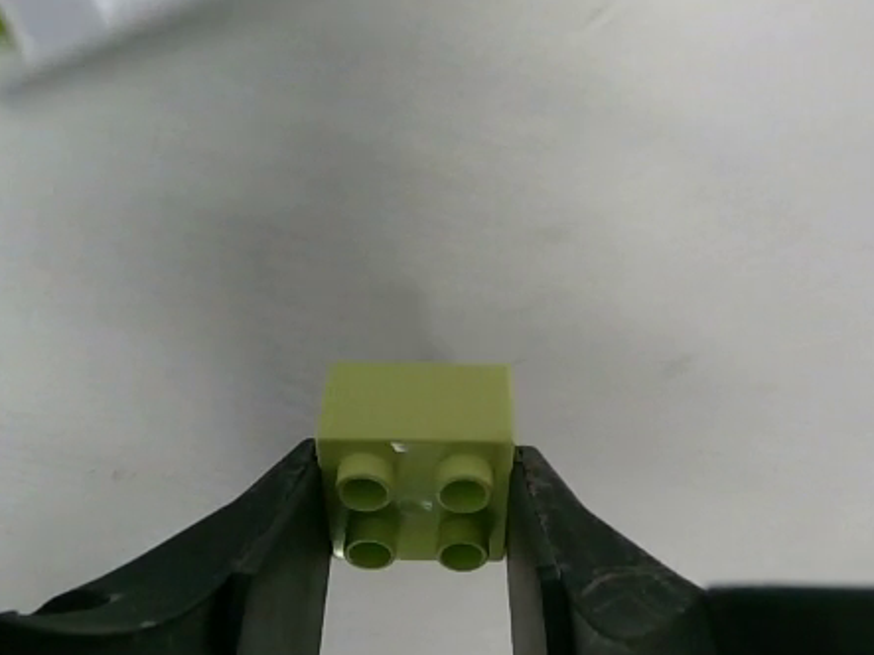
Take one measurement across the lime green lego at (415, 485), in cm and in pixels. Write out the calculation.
Physical size ~ 3.7 cm
Opposite edges: (415, 363), (415, 559)
Size in pixels = 559 - 363 = 196 px
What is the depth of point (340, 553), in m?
0.144
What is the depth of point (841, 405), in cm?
20.2
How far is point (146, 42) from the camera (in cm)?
14.3
